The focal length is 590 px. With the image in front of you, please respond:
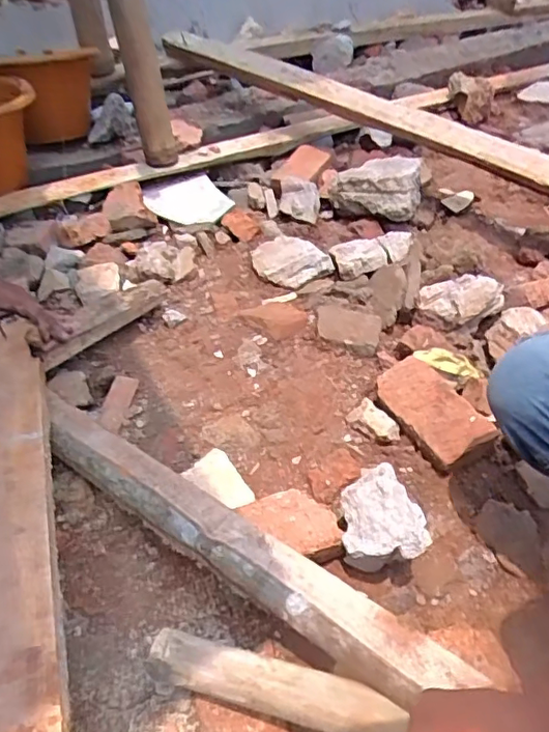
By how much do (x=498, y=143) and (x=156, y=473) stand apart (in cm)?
75.7

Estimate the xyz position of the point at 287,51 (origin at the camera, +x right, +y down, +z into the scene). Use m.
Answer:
(0.033, -0.795, 1.486)

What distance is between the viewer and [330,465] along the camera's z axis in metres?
0.743

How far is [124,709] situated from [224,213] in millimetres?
817

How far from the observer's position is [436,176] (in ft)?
3.929

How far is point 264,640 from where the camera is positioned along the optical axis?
619mm

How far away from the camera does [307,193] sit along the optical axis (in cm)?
107.9

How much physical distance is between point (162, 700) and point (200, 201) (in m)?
0.853

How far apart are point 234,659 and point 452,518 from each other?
309 mm

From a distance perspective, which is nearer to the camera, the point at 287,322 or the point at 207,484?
the point at 207,484

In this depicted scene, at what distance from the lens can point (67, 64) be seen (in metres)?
1.119

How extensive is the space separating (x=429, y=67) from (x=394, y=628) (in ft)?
4.843

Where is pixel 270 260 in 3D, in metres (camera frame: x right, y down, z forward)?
(-0.006, -0.178, 0.993)

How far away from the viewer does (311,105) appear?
49.10 inches

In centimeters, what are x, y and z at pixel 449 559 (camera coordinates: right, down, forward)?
(19.9, 22.1, 67.1)

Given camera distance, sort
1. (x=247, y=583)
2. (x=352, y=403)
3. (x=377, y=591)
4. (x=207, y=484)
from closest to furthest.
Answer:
(x=247, y=583), (x=377, y=591), (x=207, y=484), (x=352, y=403)

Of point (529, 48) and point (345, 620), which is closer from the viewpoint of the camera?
point (345, 620)

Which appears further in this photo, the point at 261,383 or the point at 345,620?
the point at 261,383

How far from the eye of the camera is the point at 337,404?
2.660 feet

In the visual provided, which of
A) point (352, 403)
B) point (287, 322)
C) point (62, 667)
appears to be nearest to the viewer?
point (62, 667)

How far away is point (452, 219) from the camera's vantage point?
1.070 metres

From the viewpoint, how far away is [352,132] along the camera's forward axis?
130.7 cm

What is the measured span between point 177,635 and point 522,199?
0.989 m
